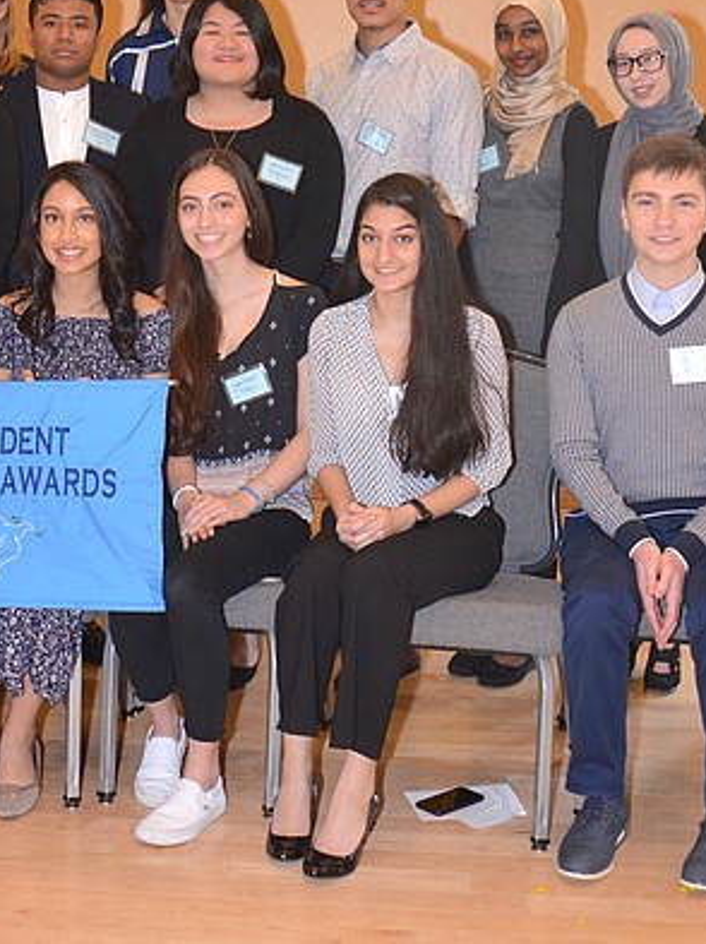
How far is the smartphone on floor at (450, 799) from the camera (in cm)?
391.4
